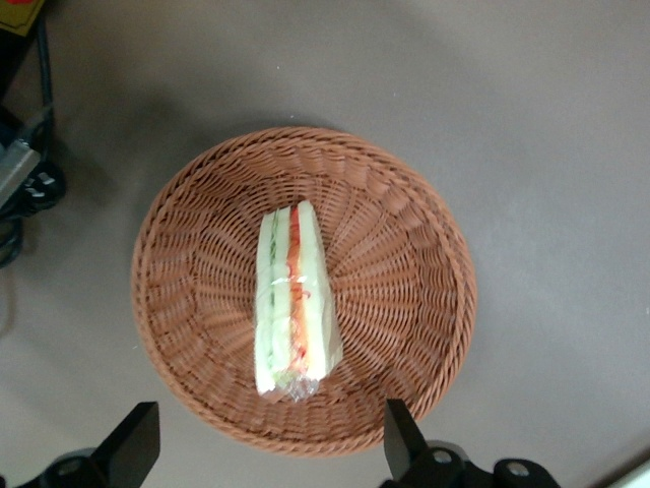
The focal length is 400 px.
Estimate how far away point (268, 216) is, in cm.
33.8
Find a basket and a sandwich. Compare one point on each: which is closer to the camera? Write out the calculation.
Basket: at (406, 275), depth ~ 35.5 cm
Sandwich: at (294, 303), depth ~ 28.0 cm
Depths: 28.0 < 35.5
Answer: sandwich
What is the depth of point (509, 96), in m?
0.327
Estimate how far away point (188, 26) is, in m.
0.337
